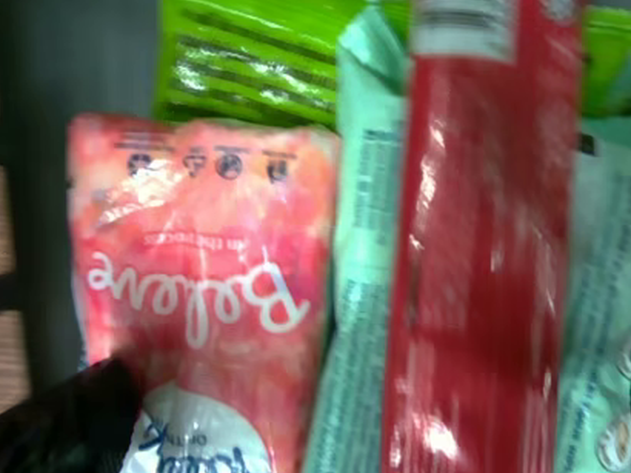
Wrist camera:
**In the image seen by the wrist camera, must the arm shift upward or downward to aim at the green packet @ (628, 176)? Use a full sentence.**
In the wrist camera image, pointing straight at the green packet @ (628, 176) requires the gripper to move up.

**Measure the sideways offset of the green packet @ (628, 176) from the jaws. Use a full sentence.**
The left/right displacement of the green packet @ (628, 176) relative to the tool tip is 47 millimeters right.

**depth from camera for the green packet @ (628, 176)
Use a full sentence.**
Measured from the camera, the green packet @ (628, 176) is 95 millimeters away.

